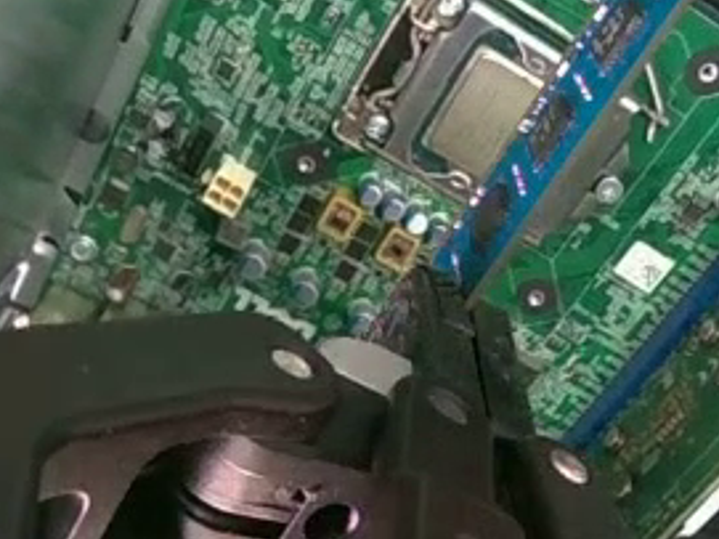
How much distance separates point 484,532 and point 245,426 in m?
0.028

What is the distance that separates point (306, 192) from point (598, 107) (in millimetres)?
131

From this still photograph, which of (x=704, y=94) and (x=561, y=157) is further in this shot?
(x=704, y=94)

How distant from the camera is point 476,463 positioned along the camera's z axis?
116mm

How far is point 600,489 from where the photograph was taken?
12.7 cm

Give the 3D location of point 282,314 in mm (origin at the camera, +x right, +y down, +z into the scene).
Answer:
(-23, 14, 312)

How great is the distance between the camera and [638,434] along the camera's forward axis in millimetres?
283

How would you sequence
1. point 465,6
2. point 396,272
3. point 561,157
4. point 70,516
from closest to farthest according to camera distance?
1. point 70,516
2. point 561,157
3. point 465,6
4. point 396,272

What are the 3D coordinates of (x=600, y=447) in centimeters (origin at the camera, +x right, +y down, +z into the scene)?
(6.9, 5.1, 29.8)

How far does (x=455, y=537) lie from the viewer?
0.094 meters

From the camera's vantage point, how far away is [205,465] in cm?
11.0

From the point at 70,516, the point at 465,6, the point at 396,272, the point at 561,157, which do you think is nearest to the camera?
the point at 70,516

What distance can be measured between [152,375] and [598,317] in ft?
0.719

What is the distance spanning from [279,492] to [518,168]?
0.092m

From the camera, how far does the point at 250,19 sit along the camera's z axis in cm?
27.7

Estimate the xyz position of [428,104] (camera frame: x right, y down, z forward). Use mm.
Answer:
(18, -41, 277)

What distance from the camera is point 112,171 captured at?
29.7 centimetres

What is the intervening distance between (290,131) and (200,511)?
0.615 ft

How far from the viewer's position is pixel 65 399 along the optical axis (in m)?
0.093

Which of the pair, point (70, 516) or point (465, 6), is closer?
point (70, 516)

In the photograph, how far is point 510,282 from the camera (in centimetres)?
30.1

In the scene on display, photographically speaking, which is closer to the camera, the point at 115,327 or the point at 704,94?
the point at 115,327

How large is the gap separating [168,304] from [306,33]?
9.0 cm
